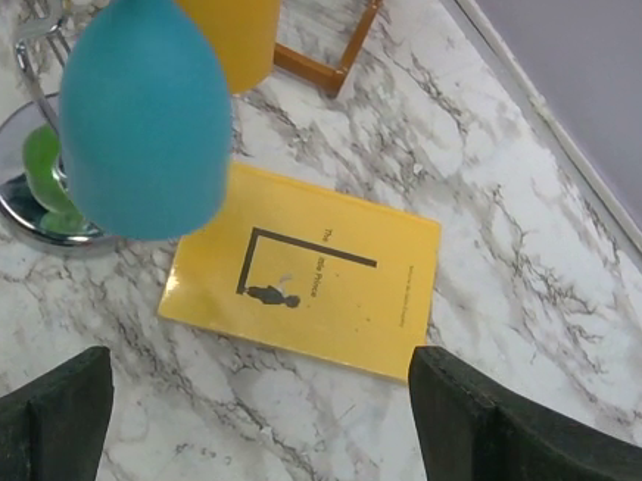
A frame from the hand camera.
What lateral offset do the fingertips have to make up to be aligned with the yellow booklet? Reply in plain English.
Relative to the jaws, the side-to-side position of the yellow booklet is 0.023 m right.

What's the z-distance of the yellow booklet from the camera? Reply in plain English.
Measured from the camera, the yellow booklet is 0.481 m away.

